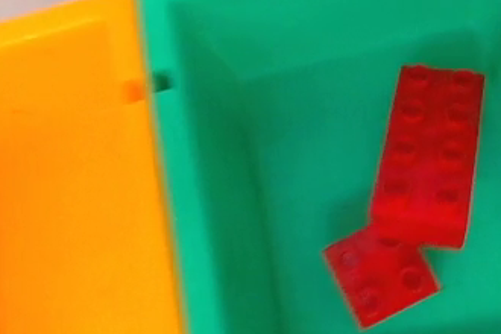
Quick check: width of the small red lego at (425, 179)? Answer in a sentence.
It's about 3.1cm across.
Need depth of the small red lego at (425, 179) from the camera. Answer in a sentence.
The small red lego at (425, 179) sits about 19.8cm away.
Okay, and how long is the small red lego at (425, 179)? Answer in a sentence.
I'd guess 6.3cm.
